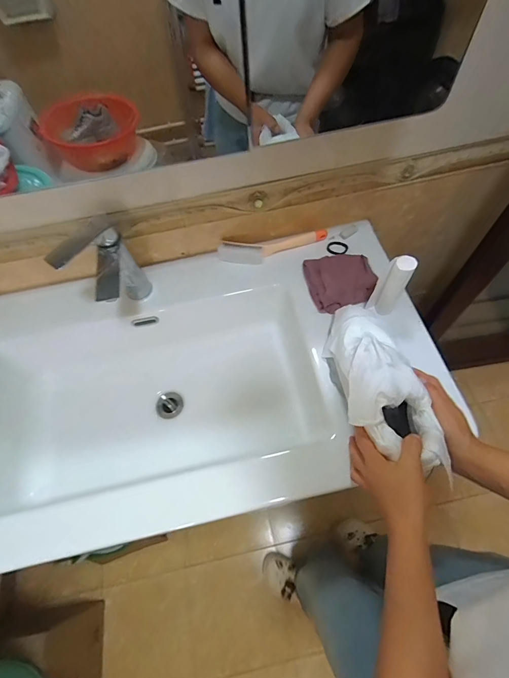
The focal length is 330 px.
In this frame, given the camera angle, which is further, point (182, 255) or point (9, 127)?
point (9, 127)

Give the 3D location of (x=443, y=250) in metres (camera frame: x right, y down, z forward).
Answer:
(0.535, -0.251, 0.948)

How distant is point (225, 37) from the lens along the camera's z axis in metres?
0.69

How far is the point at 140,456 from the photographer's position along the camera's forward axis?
2.271 ft

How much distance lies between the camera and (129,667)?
3.443 feet

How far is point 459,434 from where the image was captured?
40.5 cm

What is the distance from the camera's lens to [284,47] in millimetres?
705

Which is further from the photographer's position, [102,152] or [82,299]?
[102,152]

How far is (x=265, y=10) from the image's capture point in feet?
2.12

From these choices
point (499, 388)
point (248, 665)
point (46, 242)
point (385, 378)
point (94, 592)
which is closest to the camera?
point (385, 378)

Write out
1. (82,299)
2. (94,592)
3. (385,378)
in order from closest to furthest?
(385,378) < (82,299) < (94,592)

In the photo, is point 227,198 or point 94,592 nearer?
point 227,198

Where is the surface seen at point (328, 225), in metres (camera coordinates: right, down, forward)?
(0.162, -0.250, 0.736)

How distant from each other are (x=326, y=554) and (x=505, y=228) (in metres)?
1.05

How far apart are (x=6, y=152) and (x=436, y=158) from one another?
1.11 meters

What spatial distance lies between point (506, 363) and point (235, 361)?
3.984 ft

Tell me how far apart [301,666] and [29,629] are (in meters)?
0.83

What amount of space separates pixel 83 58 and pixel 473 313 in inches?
74.67

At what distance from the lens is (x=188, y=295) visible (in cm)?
70.7

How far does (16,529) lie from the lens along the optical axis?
487 millimetres

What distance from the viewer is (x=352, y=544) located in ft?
3.58

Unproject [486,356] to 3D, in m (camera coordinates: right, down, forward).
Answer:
(0.911, 0.069, 1.312)

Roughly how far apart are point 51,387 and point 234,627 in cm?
100.1
